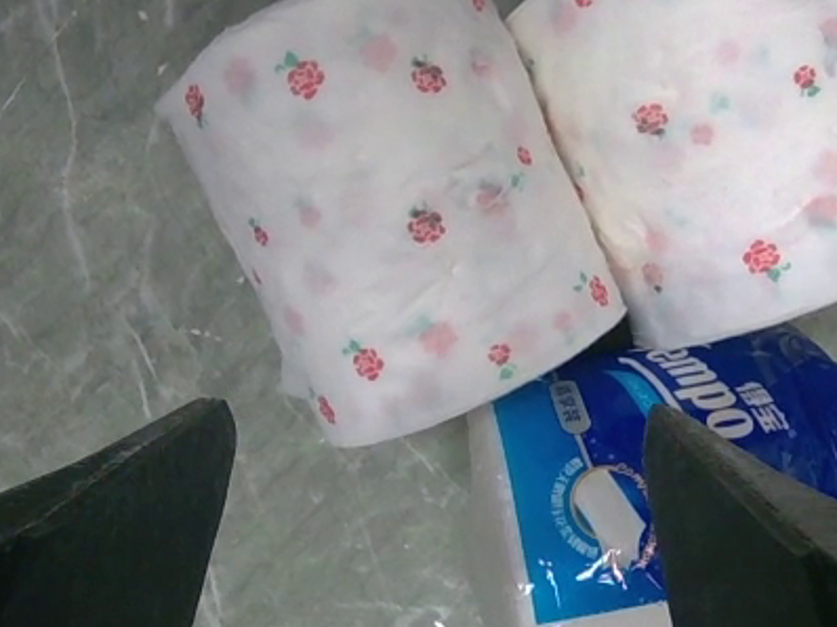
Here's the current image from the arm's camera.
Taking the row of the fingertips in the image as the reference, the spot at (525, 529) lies below it.
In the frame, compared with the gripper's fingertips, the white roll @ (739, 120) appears higher.
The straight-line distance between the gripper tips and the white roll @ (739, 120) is 12 cm.
